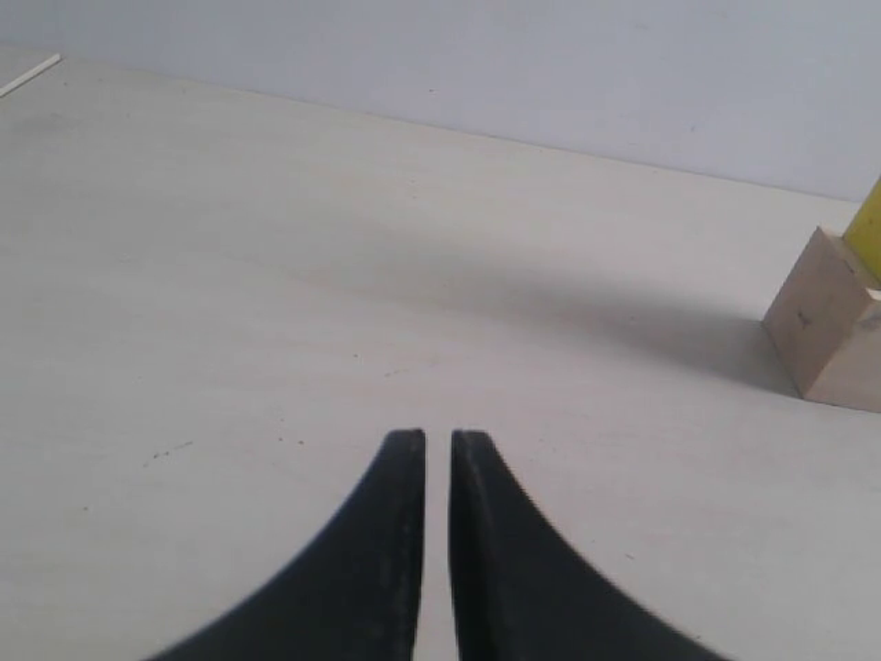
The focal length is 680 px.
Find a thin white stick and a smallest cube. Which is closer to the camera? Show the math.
Thin white stick: at (52, 61), depth ≈ 62.9 cm
Smallest cube: at (823, 316), depth ≈ 41.0 cm
Comparison: 41.0 < 62.9
Closer: smallest cube
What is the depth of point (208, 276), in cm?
41.7
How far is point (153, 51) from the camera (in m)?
0.638
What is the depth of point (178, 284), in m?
0.406
